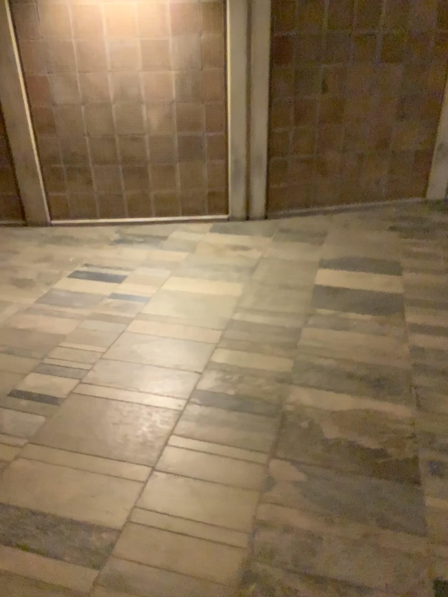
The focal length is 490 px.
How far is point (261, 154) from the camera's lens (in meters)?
4.47

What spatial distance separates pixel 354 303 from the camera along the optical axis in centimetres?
323

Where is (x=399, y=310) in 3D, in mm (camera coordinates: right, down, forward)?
(1125, 116, 3117)

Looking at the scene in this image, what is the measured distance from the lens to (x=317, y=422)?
224 cm

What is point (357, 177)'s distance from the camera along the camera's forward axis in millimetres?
4797

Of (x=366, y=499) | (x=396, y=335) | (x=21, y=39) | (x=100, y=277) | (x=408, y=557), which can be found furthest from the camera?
(x=21, y=39)

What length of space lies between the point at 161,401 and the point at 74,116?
2.92 metres

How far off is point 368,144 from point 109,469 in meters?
3.87

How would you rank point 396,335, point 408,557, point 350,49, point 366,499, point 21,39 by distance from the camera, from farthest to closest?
point 350,49
point 21,39
point 396,335
point 366,499
point 408,557

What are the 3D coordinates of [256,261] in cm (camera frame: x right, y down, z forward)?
(27, -25, 388)

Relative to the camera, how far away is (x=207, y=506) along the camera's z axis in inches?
72.4

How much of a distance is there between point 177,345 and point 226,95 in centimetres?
244

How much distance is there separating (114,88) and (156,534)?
11.8ft

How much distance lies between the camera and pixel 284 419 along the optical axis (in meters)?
2.26

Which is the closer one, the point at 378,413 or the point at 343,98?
the point at 378,413

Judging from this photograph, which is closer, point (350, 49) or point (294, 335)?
point (294, 335)

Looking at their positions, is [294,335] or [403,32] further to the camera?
[403,32]

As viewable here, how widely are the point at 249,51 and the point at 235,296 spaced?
2.16 metres

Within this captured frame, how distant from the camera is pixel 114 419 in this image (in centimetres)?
229

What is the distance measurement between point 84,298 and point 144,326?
61 cm

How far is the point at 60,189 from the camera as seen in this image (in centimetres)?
452

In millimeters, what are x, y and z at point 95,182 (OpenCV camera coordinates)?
(-1174, -1016, 4496)

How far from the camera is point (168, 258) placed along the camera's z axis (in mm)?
3945
